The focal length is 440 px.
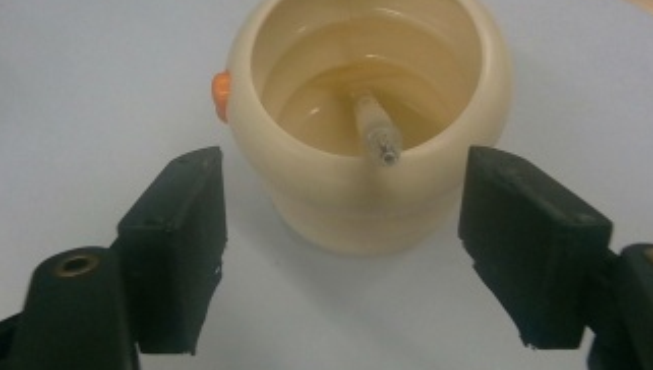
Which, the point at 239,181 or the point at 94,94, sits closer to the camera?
the point at 239,181

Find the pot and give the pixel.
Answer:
(369, 100)

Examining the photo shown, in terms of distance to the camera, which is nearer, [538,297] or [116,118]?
[538,297]

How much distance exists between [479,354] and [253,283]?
112 mm

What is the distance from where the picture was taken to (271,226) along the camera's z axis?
23.0cm

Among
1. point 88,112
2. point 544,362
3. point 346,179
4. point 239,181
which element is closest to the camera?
point 346,179

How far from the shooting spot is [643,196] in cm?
22.8

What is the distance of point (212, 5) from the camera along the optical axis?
28.2 centimetres

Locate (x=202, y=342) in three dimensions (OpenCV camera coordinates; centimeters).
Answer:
(-6.1, 7.7, 21.4)

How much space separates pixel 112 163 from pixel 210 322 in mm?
108

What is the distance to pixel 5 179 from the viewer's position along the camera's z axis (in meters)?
0.248

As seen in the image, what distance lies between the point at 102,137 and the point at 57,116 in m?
0.035

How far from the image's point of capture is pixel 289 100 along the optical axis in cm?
21.9

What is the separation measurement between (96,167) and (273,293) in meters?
0.126

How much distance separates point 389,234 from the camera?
18.3 cm

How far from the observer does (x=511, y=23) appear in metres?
0.267

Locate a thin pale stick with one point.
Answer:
(375,129)

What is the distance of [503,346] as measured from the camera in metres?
0.206

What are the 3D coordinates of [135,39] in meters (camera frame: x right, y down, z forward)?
(-0.122, -0.093, 0.277)
